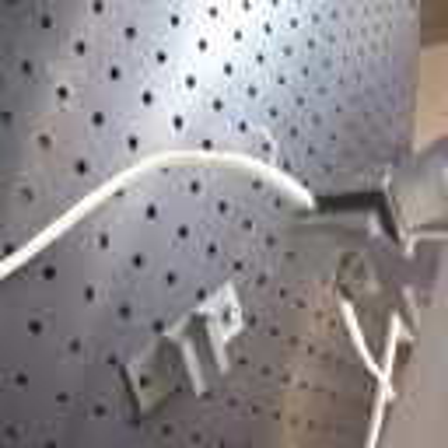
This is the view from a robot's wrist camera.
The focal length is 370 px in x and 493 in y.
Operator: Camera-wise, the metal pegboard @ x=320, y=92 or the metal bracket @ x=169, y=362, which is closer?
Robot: The metal bracket.
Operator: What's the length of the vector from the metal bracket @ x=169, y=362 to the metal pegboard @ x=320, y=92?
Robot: ~0.234 m.
